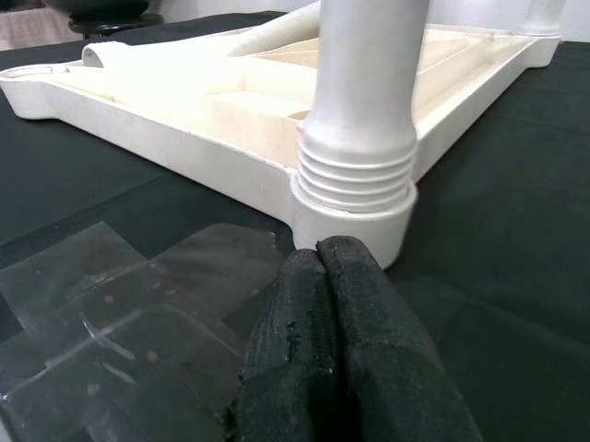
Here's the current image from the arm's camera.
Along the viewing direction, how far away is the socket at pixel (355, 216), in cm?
Close to 13.5 centimeters.
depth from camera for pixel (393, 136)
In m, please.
0.125 meters from the camera.
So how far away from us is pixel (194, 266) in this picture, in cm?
Depth: 16.5 centimeters.
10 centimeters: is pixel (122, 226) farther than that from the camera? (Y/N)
Y.
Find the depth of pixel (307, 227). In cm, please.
About 14.6 centimeters.
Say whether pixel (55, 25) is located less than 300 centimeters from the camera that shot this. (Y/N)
Y.
